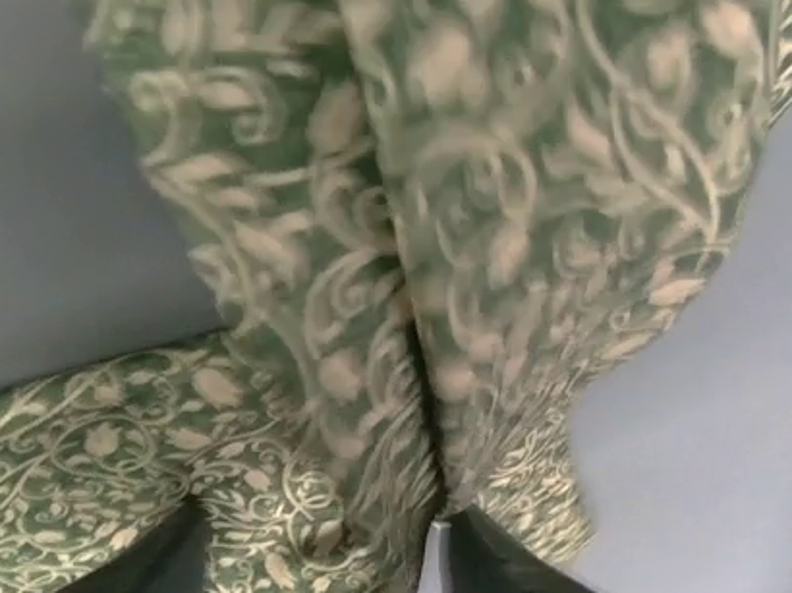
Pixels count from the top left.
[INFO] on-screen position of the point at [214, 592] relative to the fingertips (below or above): Below
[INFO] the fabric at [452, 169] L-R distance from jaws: Right: 1.6 cm
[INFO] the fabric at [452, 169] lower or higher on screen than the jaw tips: Higher
